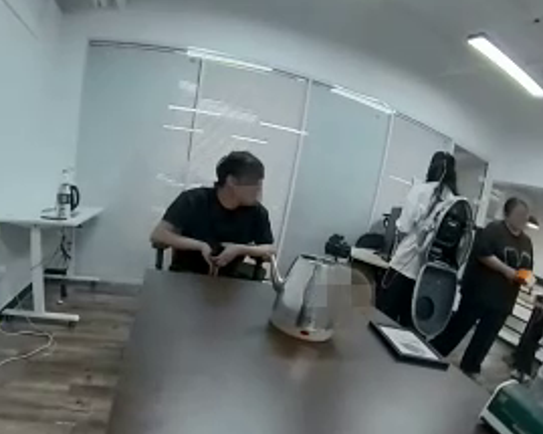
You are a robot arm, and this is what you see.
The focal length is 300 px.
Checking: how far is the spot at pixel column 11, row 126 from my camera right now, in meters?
1.67
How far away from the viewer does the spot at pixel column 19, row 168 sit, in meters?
1.83
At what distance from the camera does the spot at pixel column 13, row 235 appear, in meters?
1.76
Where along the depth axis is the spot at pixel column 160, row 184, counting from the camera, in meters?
2.96
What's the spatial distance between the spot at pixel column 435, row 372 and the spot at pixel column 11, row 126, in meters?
2.59
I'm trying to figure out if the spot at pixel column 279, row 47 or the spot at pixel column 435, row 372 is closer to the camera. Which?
spot at pixel column 435, row 372
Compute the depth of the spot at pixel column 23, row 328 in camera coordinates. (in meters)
1.53
